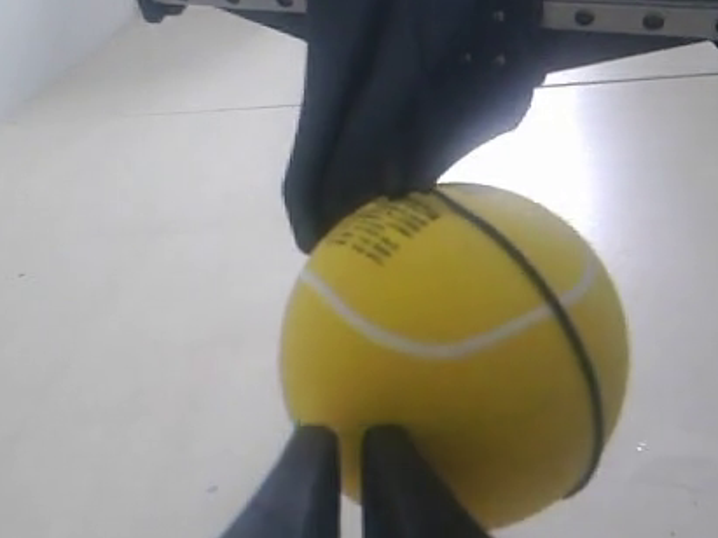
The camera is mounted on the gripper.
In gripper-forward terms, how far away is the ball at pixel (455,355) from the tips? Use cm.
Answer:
About 1.7 cm
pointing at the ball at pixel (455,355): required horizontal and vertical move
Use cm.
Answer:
Right by 1.4 cm; up by 1.7 cm
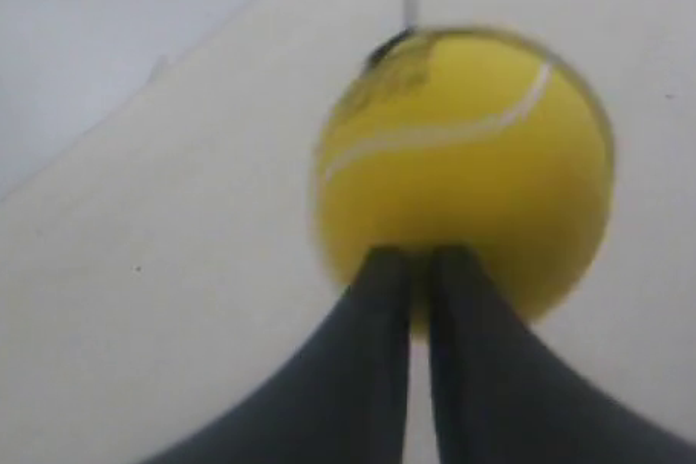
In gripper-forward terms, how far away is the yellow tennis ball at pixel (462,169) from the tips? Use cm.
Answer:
About 2.5 cm
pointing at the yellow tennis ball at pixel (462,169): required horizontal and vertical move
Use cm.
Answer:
Right by 0.6 cm; up by 1.7 cm
